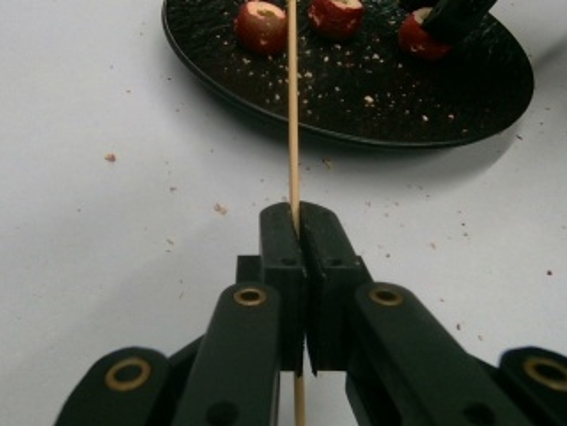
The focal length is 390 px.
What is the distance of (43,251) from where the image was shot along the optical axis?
0.131 metres

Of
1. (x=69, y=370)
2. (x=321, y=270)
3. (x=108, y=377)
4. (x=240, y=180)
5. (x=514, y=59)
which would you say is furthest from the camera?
(x=514, y=59)

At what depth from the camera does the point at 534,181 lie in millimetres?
200

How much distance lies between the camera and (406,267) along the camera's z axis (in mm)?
155

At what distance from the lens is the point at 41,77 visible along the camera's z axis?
0.613 ft

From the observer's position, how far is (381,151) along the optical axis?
19.4 centimetres

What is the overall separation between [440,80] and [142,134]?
0.543 feet

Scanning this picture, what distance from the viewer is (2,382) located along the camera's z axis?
10.5 cm

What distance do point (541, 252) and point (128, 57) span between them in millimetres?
225

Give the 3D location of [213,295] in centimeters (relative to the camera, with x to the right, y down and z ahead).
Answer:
(-2.5, 2.9, 13.3)

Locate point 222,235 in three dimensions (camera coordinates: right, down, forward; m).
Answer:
(-0.024, 0.009, 0.149)

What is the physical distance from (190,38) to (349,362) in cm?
17.8

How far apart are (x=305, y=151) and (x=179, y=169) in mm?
60

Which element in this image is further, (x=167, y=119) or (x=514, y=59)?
(x=514, y=59)

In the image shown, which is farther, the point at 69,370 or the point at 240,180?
the point at 240,180

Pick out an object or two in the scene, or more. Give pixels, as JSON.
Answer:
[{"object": "skewer", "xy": [293, 107]}]

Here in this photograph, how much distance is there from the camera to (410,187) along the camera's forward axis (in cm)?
18.3

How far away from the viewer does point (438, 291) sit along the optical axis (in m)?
0.151
